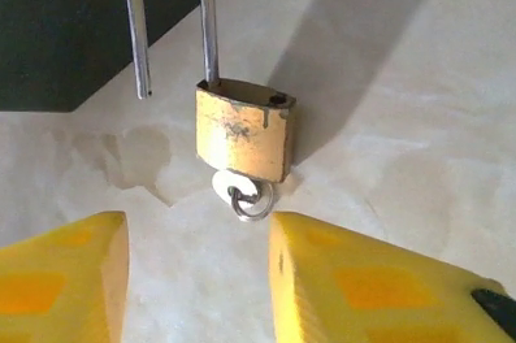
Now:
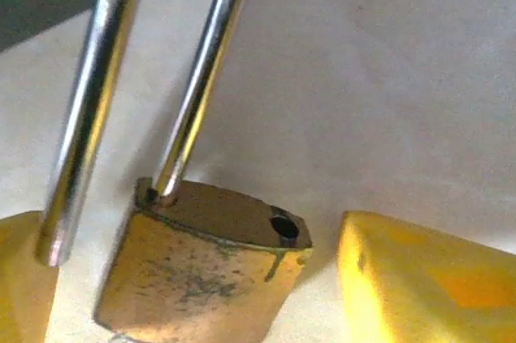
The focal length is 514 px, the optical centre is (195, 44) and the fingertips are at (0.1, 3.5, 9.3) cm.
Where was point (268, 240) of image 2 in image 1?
[261, 102]
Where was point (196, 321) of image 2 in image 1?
[237, 152]
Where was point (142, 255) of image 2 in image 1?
[203, 112]
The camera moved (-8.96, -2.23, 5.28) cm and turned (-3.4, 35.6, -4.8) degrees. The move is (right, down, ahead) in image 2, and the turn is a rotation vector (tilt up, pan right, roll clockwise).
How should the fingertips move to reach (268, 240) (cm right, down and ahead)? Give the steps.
In image 1: (261, 102)
Lens distortion: small
Corrected for the turn = (261, 102) rotated by (3.4, -35.6, 4.8) degrees = (-85, 67)
Disparity in x = -85 − 268 = -353 px
Pixels from centre = -85 − 195 = -280 px
Depth = (focal length × move right − pixels from centre × move ahead) / disparity = (514 × (-8.96) − (-280) × 5.28) / (-353) = (-4605.44 − (-1478.4)) / (-353) = -3127.04 / (-353) = 8.9 cm
Right of the camera = (x − centre x) × depth / focal length = (268 − 195) × 8.9 / 514 = 1.3 cm
Down from the camera = (y − centre y) × depth / focal length = (240 − 44) × 8.9 / 514 = 3.4 cm
From the fingertips = (right, down, depth) − fingertips = (1.3, 3.4, 8.9) − (0.1, 3.5, 9.3) = (1.2, -0.1, -0.4) cm
Between the fingers? yes
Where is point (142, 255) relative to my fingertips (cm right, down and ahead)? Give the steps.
In image 1: (203, 112)
Lens distortion: small
Corrected for the turn = (203, 112) rotated by (3.4, -35.6, 4.8) degrees = (-166, 76)
Disparity in x = -166 − 142 = -308 px
Pixels from centre = -166 − 195 = -361 px
Depth = (focal length × move right − pixels from centre × move ahead) / disparity = (514 × (-8.96) − (-361) × 5.28) / (-308) = (-4605.44 − (-1906.08)) / (-308) = -2699.36 / (-308) = 8.8 cm
Right of the camera = (x − centre x) × depth / focal length = (142 − 195) × 8.8 / 514 = -0.9 cm
Down from the camera = (y − centre y) × depth / focal length = (255 − 44) × 8.8 / 514 = 3.6 cm
From the fingertips = (right, down, depth) − fingertips = (-0.9, 3.6, 8.8) − (0.1, 3.5, 9.3) = (-1.0, 0.1, -0.5) cm
Between the fingers? yes
